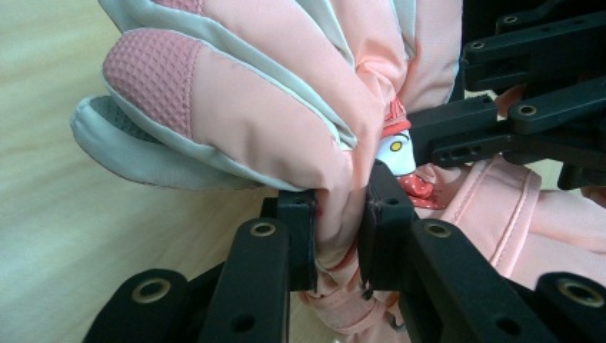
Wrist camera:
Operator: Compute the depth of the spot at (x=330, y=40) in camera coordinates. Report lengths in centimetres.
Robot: 7.9 centimeters.
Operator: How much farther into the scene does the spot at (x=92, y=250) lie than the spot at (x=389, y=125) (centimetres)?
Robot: 6.6 centimeters.
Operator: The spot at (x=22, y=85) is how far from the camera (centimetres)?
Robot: 17.9 centimeters.
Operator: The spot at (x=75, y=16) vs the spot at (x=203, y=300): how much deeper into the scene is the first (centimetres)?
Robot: 14.6 centimeters.
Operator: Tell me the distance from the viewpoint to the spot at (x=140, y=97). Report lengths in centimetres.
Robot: 6.6 centimeters.
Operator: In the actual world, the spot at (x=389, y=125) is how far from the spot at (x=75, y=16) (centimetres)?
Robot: 23.5 centimeters.
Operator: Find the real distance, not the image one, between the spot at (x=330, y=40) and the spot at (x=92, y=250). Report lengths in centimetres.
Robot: 15.7 centimeters.
